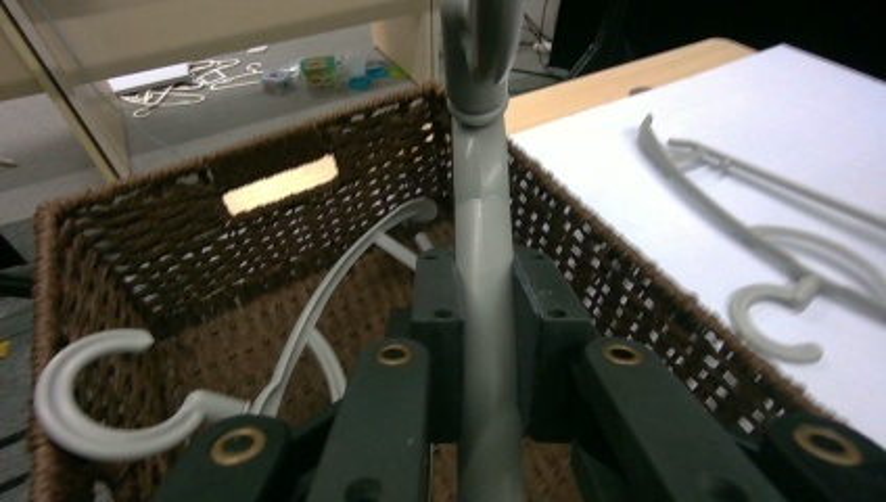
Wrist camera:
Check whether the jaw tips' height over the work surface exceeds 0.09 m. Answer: Yes.
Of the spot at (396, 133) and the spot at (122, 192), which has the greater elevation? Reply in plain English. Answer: The spot at (122, 192) is higher.
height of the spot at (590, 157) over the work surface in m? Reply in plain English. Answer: It's 0.000 m up.
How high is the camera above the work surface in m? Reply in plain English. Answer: It's 0.285 m up.
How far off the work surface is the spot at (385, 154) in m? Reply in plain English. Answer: Its height is 0.079 m.
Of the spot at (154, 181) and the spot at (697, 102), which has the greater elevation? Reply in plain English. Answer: The spot at (154, 181) is higher.
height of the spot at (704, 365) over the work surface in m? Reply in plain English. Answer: Its height is 0.099 m.
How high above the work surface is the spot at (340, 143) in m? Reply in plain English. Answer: It's 0.099 m up.
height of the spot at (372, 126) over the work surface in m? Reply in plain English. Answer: It's 0.104 m up.
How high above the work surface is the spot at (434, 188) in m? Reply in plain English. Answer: Its height is 0.032 m.
